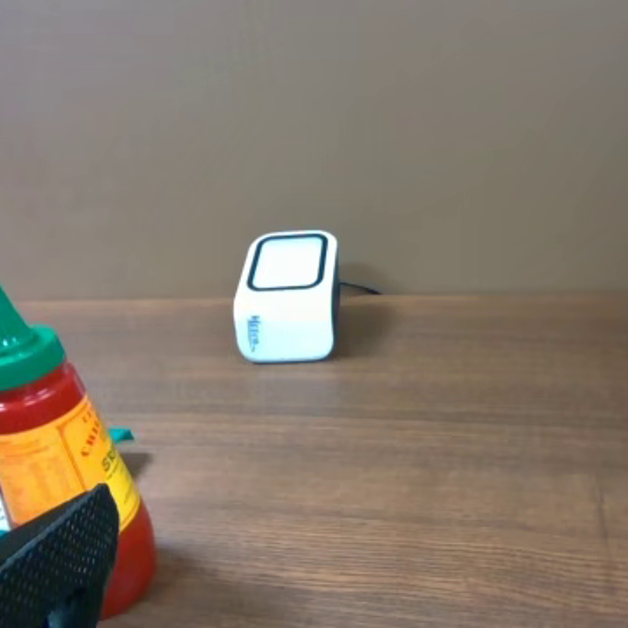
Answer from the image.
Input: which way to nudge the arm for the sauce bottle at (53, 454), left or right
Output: left
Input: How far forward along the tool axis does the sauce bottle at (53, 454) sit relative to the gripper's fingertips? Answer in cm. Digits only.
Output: 13.8
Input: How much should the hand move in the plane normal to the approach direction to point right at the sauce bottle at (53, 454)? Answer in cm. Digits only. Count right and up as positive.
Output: -15.9, -9.9
